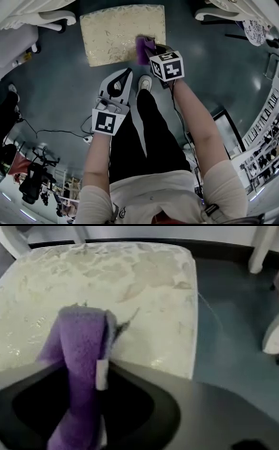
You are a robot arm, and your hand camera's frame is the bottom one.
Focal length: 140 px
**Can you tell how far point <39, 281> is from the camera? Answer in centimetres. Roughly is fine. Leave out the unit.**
16

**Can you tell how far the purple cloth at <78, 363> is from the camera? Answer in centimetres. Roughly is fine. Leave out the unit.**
9

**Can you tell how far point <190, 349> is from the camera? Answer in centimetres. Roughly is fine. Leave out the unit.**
14

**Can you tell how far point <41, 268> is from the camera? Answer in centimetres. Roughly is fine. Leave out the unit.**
17

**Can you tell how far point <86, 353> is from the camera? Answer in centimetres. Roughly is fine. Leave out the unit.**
9

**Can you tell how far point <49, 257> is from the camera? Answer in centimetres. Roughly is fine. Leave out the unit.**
18

